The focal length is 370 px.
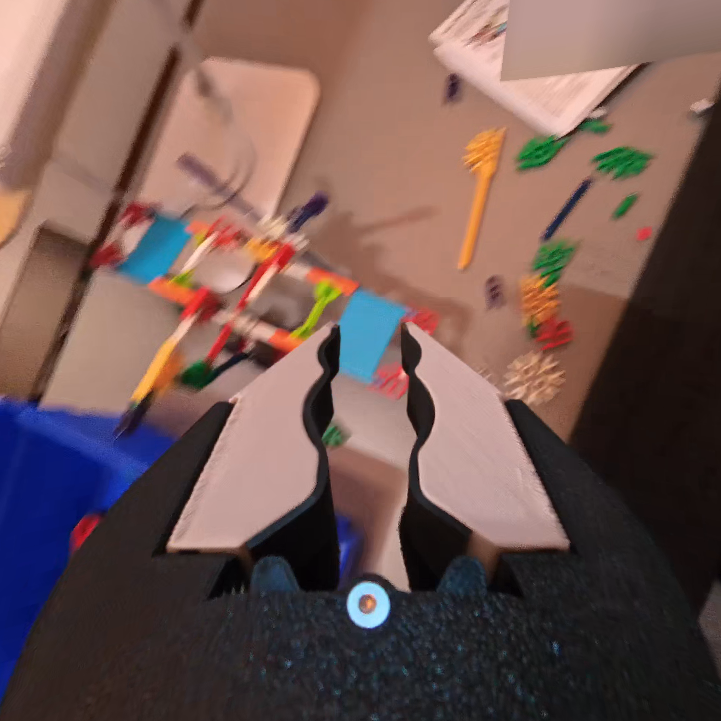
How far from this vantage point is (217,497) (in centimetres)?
7.1

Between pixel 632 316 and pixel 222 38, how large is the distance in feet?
1.580

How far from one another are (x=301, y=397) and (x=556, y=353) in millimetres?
233

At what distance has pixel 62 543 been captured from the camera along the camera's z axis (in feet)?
1.224

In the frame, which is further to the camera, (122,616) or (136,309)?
(136,309)

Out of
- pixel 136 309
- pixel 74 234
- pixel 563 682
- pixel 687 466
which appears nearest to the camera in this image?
pixel 563 682

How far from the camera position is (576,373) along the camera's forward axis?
0.854 ft

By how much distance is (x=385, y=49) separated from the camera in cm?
34.1

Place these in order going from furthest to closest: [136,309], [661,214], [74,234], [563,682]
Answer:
[74,234] > [136,309] > [661,214] > [563,682]

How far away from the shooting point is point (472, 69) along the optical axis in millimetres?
304

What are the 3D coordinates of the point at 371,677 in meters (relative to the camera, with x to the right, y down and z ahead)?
(0.002, 0.038, 0.044)

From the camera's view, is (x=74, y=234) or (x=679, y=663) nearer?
(x=679, y=663)

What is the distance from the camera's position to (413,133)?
324 millimetres

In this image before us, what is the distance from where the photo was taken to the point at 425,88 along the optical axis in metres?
0.325

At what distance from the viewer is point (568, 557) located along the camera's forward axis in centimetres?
5.9

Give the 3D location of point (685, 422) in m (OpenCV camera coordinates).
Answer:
(0.202, 0.038, 0.219)

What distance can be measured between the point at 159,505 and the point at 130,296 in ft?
1.334

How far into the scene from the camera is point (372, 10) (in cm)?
35.1

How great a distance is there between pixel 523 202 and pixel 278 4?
333mm

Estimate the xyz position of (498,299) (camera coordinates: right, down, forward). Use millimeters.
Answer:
(108, -47, 284)

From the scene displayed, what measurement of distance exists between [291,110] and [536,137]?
0.227 metres

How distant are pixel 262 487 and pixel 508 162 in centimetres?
31.8

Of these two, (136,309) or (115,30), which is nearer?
(136,309)
